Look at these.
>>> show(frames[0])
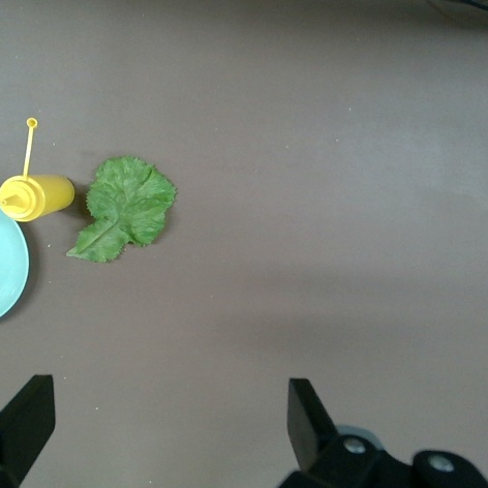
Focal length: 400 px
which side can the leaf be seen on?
Left.
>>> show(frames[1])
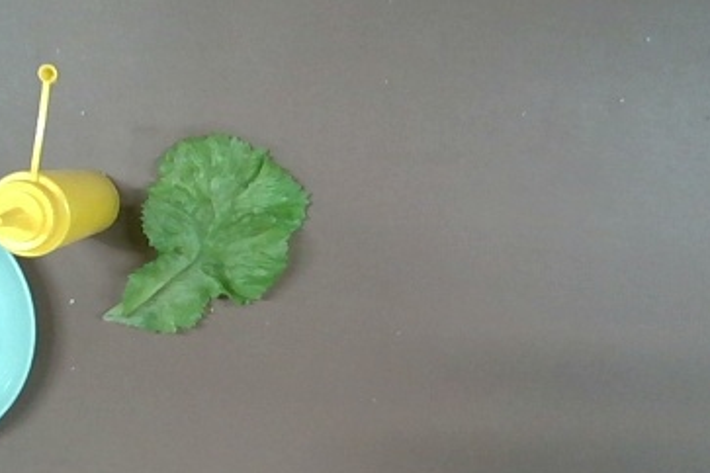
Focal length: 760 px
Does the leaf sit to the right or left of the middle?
Left.
